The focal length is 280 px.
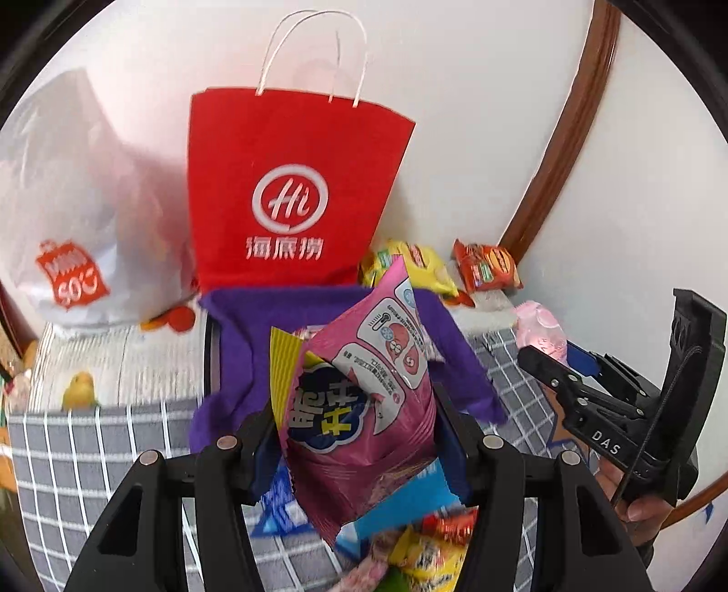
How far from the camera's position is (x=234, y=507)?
50 mm

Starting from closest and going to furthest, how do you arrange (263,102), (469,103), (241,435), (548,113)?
(241,435) < (263,102) < (469,103) < (548,113)

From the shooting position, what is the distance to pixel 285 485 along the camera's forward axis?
212 mm

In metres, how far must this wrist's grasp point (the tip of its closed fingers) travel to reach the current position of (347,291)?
0.267

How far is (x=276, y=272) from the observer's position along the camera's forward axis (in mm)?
349

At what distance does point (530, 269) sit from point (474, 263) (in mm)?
229

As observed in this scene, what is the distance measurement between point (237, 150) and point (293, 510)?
13.29 inches

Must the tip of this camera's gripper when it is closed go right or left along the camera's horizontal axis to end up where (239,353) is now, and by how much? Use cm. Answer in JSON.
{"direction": "left", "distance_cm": 13.8}

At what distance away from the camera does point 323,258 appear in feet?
1.169

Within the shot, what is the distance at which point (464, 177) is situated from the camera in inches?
19.14

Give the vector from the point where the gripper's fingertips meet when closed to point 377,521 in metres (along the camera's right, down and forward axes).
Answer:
(0.015, 0.128, 0.048)

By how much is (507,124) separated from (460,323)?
0.423 m

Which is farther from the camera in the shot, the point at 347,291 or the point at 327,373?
the point at 347,291

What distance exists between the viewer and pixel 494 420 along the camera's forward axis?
33.4 cm

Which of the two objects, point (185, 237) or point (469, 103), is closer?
point (185, 237)

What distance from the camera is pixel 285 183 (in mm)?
266

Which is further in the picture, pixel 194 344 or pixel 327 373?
pixel 194 344

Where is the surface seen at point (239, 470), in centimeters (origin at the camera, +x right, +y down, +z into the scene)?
(-3.4, 4.4, 6.6)

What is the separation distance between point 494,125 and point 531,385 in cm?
49.2

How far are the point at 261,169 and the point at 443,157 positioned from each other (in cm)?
35.3

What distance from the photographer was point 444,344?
38.9 centimetres

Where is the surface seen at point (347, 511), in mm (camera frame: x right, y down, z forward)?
(-5, 80, 95)

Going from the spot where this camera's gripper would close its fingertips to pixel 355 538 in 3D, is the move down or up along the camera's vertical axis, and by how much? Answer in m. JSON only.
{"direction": "down", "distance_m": 0.140}

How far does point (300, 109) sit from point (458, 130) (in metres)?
0.338

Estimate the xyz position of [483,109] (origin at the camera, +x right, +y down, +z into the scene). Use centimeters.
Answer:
(23.0, -38.2, 37.4)

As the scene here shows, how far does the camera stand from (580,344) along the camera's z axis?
19.92 inches

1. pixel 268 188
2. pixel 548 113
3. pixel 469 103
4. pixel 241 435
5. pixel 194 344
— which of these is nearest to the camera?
pixel 241 435
